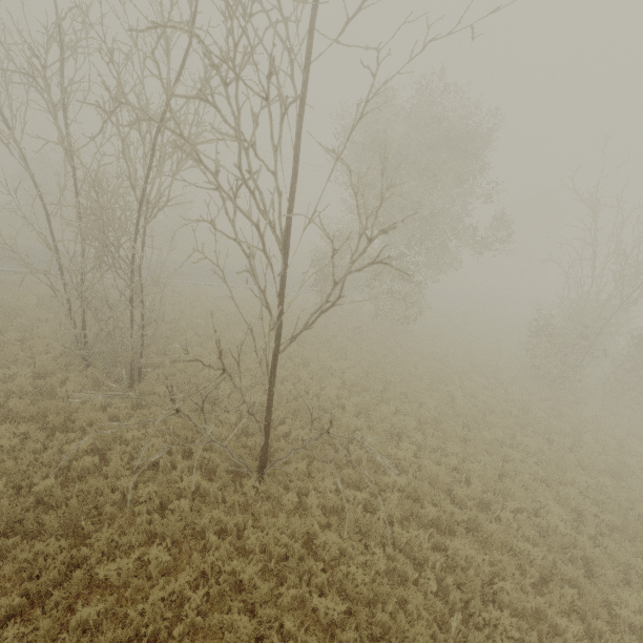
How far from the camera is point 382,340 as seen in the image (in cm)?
1938

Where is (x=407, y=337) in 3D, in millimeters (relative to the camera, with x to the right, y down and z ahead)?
(5276, 1003, 20630)

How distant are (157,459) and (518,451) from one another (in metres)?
11.7

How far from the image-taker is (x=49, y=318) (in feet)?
48.9

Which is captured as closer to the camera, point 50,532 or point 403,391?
point 50,532

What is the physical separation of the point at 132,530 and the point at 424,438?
29.5 feet

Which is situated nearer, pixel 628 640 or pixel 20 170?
pixel 628 640

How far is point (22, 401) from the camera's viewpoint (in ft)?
31.0

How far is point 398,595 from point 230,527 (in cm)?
368

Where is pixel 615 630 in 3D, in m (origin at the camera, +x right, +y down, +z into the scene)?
(6.00, 6.31, 6.88)

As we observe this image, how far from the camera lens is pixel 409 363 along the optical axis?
1680cm

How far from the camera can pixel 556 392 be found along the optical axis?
55.3ft

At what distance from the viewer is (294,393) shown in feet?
41.6

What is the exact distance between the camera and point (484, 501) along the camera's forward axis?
9508 millimetres

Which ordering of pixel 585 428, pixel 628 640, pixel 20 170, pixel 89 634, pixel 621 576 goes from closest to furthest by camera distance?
pixel 89 634 < pixel 628 640 < pixel 621 576 < pixel 585 428 < pixel 20 170

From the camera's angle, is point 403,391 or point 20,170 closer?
point 403,391

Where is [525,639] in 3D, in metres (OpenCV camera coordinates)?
(3.81, 5.92, 6.29)

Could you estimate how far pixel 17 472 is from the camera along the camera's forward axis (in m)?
7.74

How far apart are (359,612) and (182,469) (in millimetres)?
5040

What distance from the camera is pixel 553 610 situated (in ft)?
22.2

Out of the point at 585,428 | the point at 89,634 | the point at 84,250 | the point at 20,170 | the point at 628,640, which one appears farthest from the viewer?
the point at 20,170

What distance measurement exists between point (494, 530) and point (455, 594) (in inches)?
87.5
